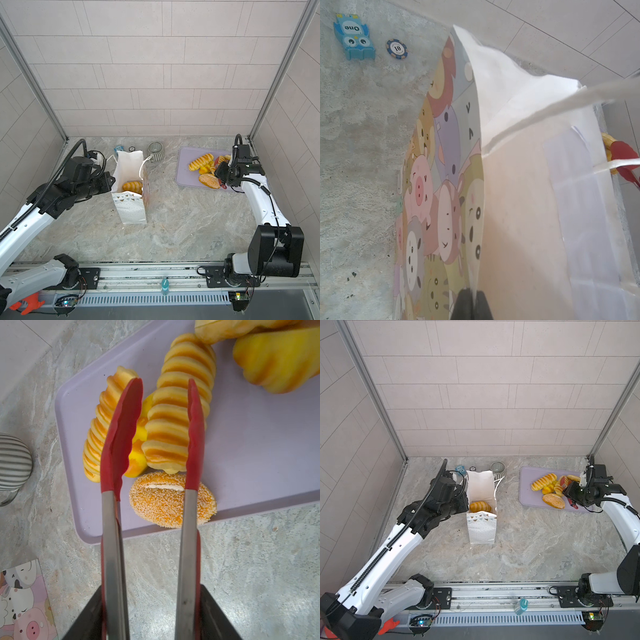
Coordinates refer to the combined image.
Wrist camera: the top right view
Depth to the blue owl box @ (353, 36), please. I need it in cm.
34.1 centimetres.
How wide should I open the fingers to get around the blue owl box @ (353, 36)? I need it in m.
0.051 metres.
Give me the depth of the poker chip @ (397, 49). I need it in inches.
15.4 inches.
